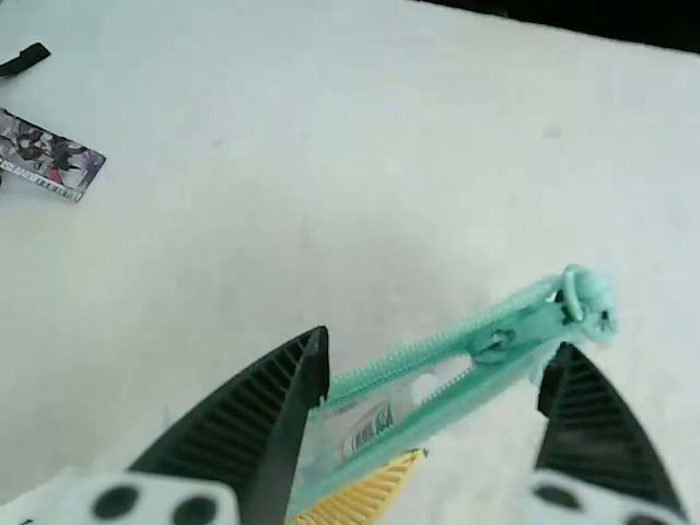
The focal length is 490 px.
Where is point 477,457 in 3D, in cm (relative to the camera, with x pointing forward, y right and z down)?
(31.5, 7.5, 12.4)

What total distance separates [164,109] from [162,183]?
7.9 cm

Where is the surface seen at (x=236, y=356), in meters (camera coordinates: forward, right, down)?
(0.358, -0.089, 0.068)

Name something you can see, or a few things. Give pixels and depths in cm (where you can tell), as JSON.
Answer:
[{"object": "black scrap", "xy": [21, 57], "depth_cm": 48.9}, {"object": "teal zipper", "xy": [481, 345]}, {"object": "small printed card", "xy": [49, 170], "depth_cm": 43.2}]

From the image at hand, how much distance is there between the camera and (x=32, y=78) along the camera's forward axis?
487 mm

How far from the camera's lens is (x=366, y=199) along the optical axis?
39.4 centimetres

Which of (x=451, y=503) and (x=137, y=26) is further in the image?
(x=137, y=26)

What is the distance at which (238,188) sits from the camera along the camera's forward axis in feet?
1.346

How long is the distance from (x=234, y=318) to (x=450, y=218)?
0.180m

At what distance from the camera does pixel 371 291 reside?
14.26 inches

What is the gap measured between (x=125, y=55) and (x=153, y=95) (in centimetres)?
6.6

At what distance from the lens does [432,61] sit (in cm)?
44.2

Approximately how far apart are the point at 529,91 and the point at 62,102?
0.429 metres

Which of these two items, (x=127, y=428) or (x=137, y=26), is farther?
(x=137, y=26)

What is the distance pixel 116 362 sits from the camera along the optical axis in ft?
1.205

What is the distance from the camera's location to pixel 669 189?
1.198 ft

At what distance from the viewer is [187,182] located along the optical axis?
41.8 centimetres
